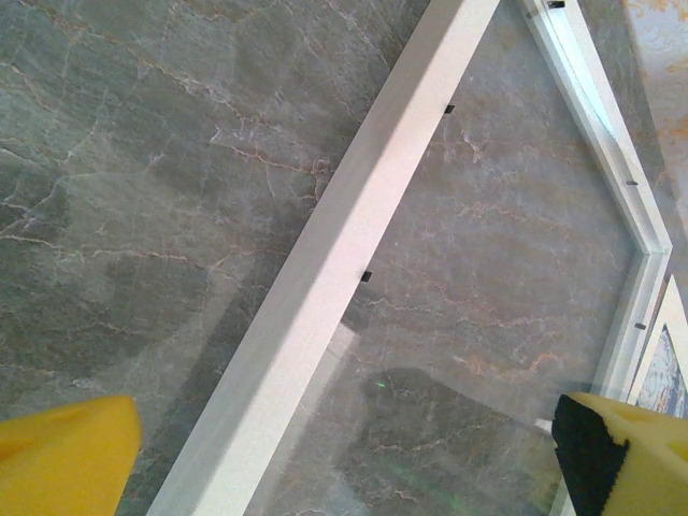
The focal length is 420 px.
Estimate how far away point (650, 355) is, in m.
0.459
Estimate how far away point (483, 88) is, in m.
0.234
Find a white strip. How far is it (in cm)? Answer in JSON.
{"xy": [220, 464], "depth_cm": 13.8}
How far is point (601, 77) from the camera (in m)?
0.267
